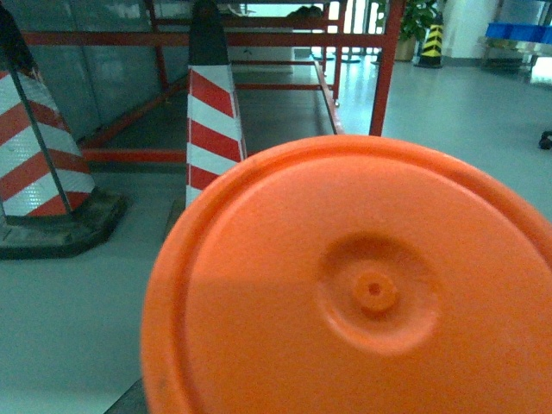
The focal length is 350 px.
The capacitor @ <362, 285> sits three inches from the camera.
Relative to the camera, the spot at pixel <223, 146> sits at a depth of thirty-eight inches.
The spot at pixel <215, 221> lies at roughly three inches from the camera.
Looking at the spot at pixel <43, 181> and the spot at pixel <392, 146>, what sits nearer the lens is the spot at pixel <392, 146>.
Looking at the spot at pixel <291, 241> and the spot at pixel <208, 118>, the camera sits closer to the spot at pixel <291, 241>.
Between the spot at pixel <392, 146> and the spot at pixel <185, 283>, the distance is two inches.
